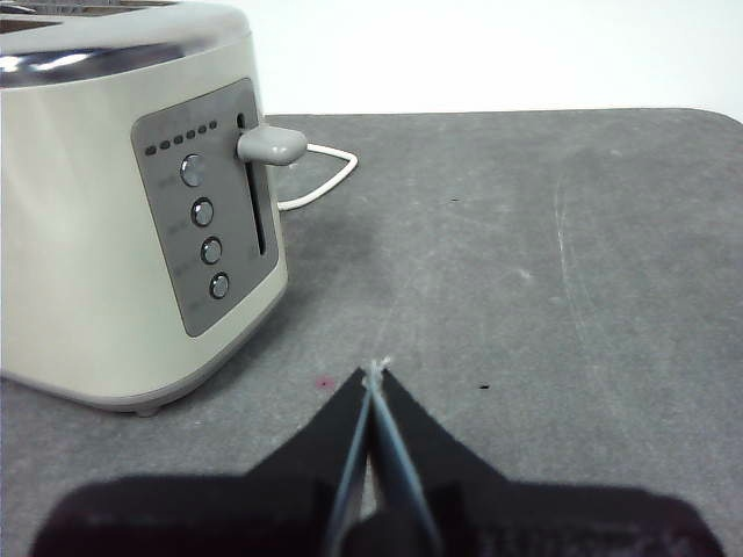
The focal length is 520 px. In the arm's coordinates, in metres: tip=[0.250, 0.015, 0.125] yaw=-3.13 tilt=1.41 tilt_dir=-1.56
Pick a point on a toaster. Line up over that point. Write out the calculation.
Toaster: pixel (122, 209)
Going straight down, the gripper lands: below the picture
Offset right in the picture ≈ -0.103 m
Offset up in the picture ≈ 0.094 m
Picture right, in the arm's axes = (cos(yaw), sin(yaw)) = (cos(-3.13), sin(-3.13)) = (-1.000, -0.012)
Picture up, in the arm's axes = (-sin(yaw), cos(yaw)) = (0.012, -1.000)
Move = offset right × picture right + offset up × picture up = -0.103 × (-1.000, -0.012) + 0.094 × (0.012, -1.000) = (0.104, -0.093) m
Target = tip + move = (0.250, 0.015) + (0.104, -0.093) = (0.354, -0.078) m
Distance to move = √(0.104² + (-0.093)²) = 0.140 m
Lined up to begin with (within 0.02 m)? 0.140 ≥ 0.02, so no
